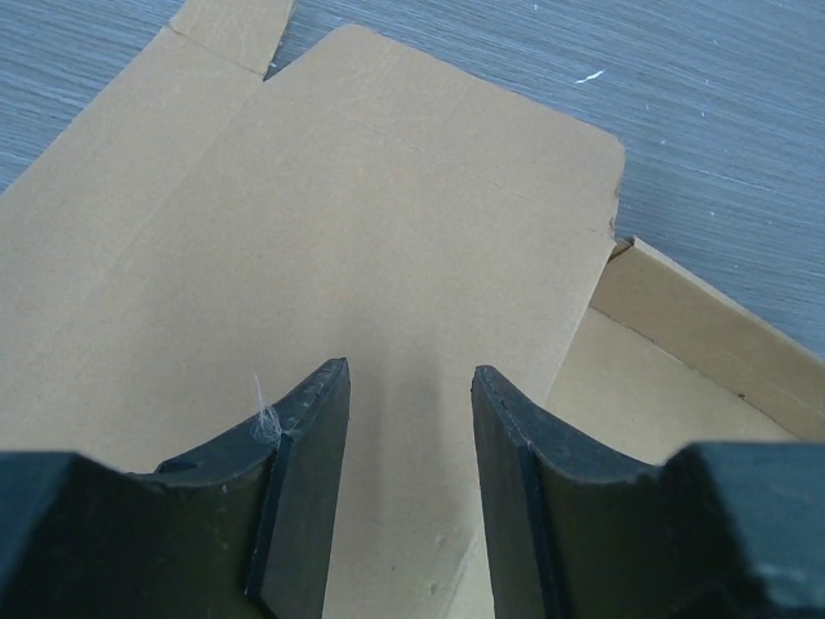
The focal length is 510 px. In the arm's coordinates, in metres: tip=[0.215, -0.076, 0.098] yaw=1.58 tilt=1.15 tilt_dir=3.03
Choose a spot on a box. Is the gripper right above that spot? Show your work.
Box: at (227, 228)
Going straight down, the gripper lands at: (381, 382)
Error right in the image: about -0.058 m
Error up in the image: about 0.056 m
Image right, in the arm's axes = (cos(yaw), sin(yaw)) = (cos(1.58), sin(1.58)) = (-0.009, 1.000)
Image up, in the arm's axes = (-sin(yaw), cos(yaw)) = (-1.000, -0.009)
Move = error right * image right + error up * image up = -0.058 * (-0.009, 1.000) + 0.056 * (-1.000, -0.009) = (-0.055, -0.059) m
Goal = tip + move = (0.215, -0.076) + (-0.055, -0.059) = (0.160, -0.135) m
Length of the move = sqrt((-0.055)^2 + (-0.059)^2) = 0.081 m
Lined up (within 0.02 m)? 0.081 >= 0.02, so no
